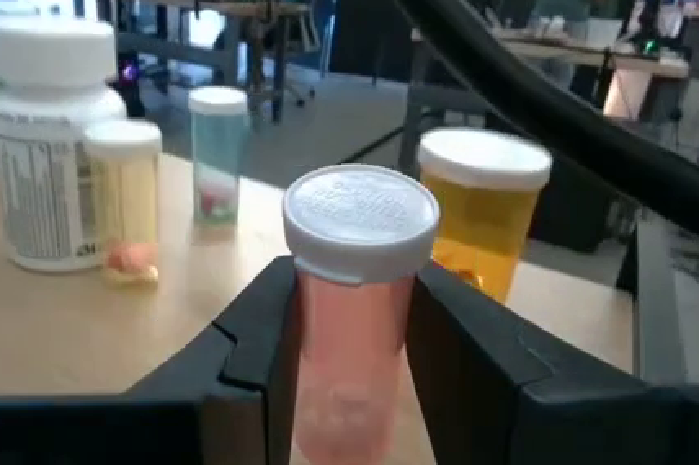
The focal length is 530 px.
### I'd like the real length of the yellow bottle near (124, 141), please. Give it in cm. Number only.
6.2

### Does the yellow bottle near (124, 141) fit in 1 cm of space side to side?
nope

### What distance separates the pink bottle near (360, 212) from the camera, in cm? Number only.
9.1

